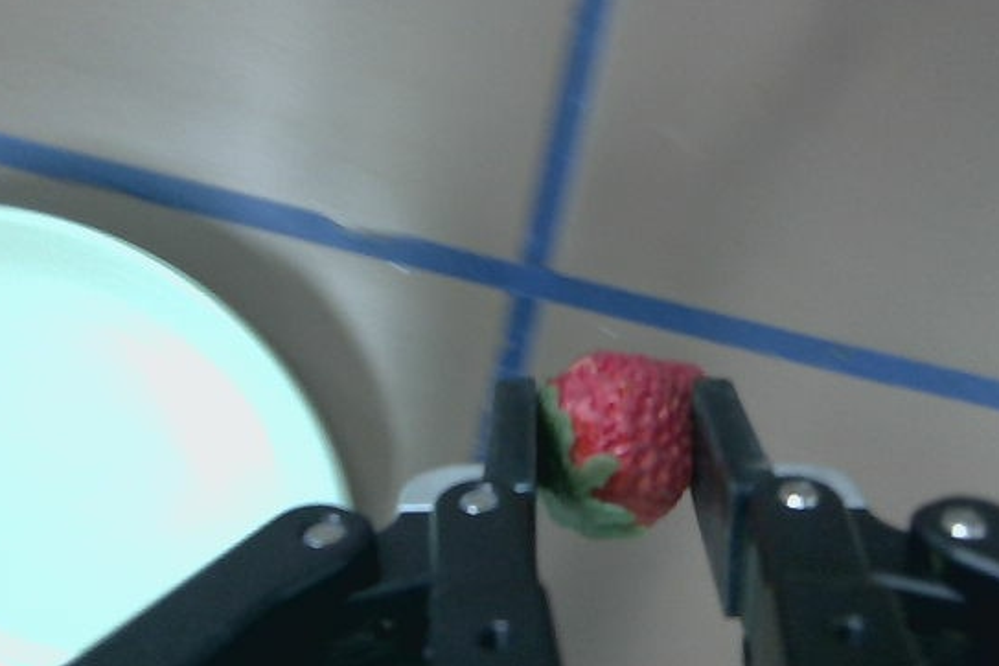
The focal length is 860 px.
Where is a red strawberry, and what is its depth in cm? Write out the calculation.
Pixel: (619, 427)
Opposite edges: (602, 535), (625, 354)
Apparent size = sqrt((625 - 602)**2 + (535 - 354)**2) = 182 px
Actual size ~ 3.1 cm
Depth = focal length * actual size / apparent size = 860 * 3.1 / 182 = 14.6 cm
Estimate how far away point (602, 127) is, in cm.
25.4
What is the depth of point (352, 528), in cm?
10.6
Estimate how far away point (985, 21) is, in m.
0.247
